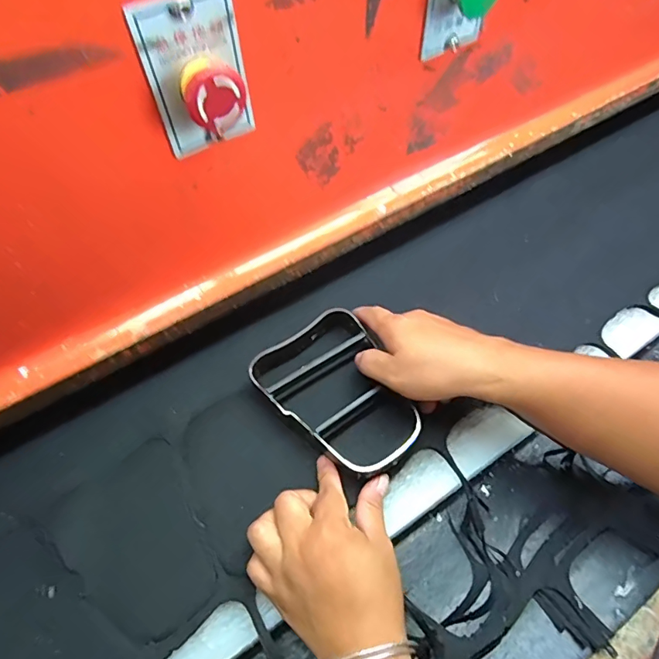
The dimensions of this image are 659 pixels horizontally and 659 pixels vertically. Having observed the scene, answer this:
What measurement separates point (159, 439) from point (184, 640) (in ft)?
0.492

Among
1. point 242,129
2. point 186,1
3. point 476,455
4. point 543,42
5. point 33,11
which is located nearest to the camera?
point 33,11

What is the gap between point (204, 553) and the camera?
357 mm

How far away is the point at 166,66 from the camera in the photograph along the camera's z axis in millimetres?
270

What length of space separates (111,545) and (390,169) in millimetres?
410

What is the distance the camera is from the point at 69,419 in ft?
1.313

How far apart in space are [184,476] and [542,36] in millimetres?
556

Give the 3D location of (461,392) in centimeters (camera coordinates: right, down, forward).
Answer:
(9.9, 4.8, 35.3)

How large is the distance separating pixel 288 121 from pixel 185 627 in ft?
1.228

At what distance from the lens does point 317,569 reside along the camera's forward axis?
0.306 meters

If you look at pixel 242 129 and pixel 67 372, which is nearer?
pixel 242 129

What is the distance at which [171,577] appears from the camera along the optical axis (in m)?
0.347

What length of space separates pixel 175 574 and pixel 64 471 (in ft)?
0.405

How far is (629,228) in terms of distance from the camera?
1.824 feet

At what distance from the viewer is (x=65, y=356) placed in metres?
0.374

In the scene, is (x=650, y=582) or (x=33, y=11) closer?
(x=33, y=11)

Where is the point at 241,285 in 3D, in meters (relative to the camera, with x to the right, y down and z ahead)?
(-0.078, -0.040, 0.418)

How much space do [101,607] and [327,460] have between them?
19.3cm

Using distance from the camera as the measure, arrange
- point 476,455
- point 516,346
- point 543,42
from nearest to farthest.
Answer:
point 516,346, point 476,455, point 543,42

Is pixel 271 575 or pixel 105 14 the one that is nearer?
pixel 105 14

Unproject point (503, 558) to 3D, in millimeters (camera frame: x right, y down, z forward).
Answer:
(142, 187, 383)

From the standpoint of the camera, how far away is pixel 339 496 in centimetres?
35.2

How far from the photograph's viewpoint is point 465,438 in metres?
0.415
